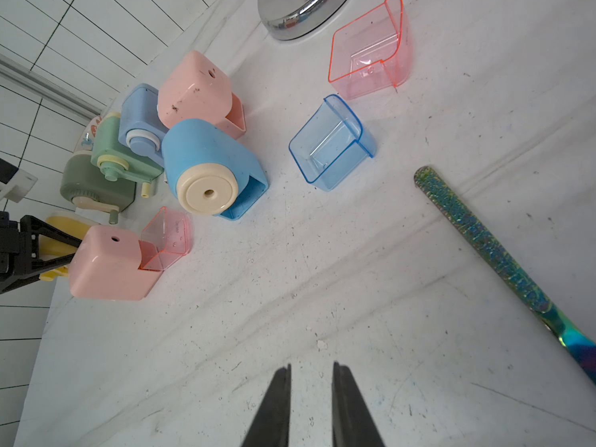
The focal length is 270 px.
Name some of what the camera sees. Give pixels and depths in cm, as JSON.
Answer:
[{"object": "pink tray", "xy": [370, 50], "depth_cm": 24.7}, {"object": "blue sharpener", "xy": [208, 171], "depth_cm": 21.7}, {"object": "blue tray", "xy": [329, 146], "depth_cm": 24.6}]

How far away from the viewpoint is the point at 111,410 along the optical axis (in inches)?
13.23

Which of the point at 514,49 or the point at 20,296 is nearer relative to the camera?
the point at 514,49

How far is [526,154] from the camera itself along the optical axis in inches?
6.07

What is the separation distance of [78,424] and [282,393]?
460mm

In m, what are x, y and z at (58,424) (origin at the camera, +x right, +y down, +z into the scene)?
(-0.348, 0.274, 0.406)

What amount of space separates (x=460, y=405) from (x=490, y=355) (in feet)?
0.100

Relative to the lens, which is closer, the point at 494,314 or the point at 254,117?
the point at 494,314

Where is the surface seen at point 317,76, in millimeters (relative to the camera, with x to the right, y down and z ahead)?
(21, -142, 280)

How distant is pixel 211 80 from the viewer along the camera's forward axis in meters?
0.281

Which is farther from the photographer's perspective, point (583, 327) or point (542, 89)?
point (542, 89)

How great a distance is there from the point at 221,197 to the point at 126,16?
0.514m

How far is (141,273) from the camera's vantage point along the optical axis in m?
0.328

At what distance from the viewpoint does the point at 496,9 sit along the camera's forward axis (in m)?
0.188

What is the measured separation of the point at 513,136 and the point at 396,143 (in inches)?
2.92

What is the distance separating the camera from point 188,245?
33.5 centimetres

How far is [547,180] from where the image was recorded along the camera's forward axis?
145 millimetres

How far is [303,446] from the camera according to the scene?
18.7cm
